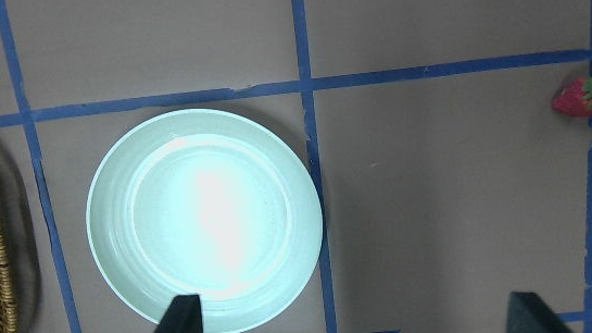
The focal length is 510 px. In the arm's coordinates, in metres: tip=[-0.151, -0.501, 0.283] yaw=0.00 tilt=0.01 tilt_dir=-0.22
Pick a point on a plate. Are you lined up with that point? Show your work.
Plate: pixel (203, 207)
Where the gripper would land: (333, 159)
Error right in the picture: about -0.113 m
Error up in the picture: about -0.039 m
Picture right, in the arm's axes = (cos(yaw), sin(yaw)) = (cos(0.00), sin(0.00)) = (1.000, 0.000)
Picture up, in the arm's axes = (-sin(yaw), cos(yaw)) = (0.000, 1.000)
Move = error right * picture right + error up * picture up = -0.113 * (1.000, 0.000) + (-0.039) * (0.000, 1.000) = (-0.113, -0.039) m
New position = tip + move = (-0.151, -0.501) + (-0.113, -0.039) = (-0.264, -0.540) m
Length of the move = sqrt((-0.113)^2 + (-0.039)^2) = 0.120 m
Lined up (within 0.02 m)? 0.120 >= 0.02, so no
